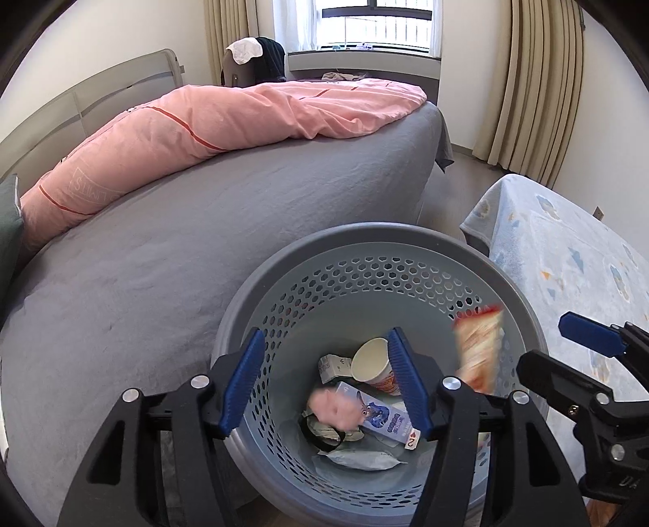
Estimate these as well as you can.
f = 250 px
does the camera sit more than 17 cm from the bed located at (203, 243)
Yes
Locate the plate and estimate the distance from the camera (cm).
Plate not visible
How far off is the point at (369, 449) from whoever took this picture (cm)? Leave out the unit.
28.2
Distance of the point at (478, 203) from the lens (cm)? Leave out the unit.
49.1
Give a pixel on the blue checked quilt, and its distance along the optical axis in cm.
Blue checked quilt not found
